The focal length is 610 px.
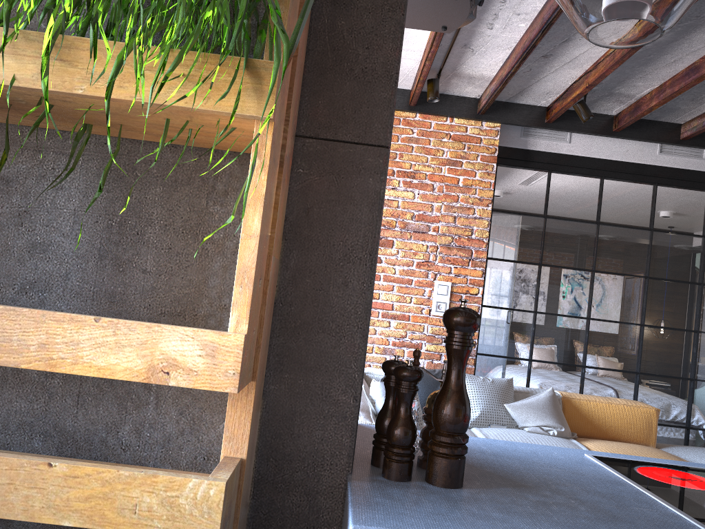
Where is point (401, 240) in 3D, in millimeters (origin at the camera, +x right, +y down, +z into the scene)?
(368, -213, 4570)

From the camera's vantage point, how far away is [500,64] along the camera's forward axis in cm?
393

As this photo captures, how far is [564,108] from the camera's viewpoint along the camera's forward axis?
4.25 metres

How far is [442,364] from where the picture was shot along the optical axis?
453 centimetres

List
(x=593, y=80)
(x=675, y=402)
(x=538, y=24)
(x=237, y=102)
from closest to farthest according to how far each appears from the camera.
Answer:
(x=237, y=102)
(x=538, y=24)
(x=593, y=80)
(x=675, y=402)

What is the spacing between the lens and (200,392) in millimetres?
918

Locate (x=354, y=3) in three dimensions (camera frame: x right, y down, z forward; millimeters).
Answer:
(3, -413, 954)

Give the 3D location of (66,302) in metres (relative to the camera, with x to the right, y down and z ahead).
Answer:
(-0.43, 0.05, 0.92)

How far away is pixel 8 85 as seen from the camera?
2.38 ft

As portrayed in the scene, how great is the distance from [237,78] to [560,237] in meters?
4.44

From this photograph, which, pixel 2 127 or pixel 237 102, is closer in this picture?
pixel 237 102

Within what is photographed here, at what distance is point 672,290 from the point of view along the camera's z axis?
4.79 m

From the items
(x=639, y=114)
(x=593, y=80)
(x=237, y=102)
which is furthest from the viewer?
(x=639, y=114)

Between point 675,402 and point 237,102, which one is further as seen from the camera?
point 675,402

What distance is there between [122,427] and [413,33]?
10.7 feet

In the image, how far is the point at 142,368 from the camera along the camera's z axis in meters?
0.71

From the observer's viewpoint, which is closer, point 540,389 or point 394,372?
point 394,372

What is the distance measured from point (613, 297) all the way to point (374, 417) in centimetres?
287

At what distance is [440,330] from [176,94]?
3961 mm

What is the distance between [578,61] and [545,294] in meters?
1.80

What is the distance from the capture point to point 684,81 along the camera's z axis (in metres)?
3.65

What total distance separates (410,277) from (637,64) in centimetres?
202

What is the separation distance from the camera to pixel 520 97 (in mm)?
4470
